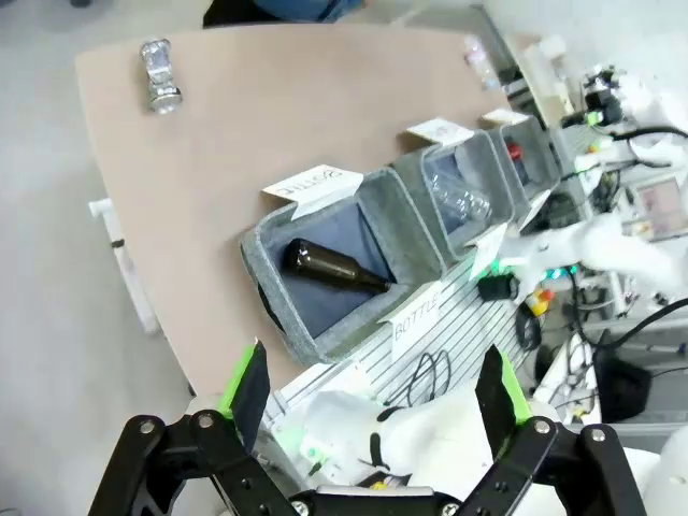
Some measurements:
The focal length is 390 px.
**Depth estimate for pixel (x=266, y=423), please.**
Roughly 27.6 inches.

**Need depth of pixel (x=82, y=347) from the camera.**
Roughly 42.9 inches.

**Tell me the distance from the viewpoint to pixel (x=249, y=226).**
Roughly 22.9 inches.

**How much extra distance from the camera does pixel (x=22, y=213) have compared with pixel (x=183, y=112)?**
Roughly 18.7 inches.

**Depth reading at pixel (x=301, y=160)?**
Roughly 25.7 inches.

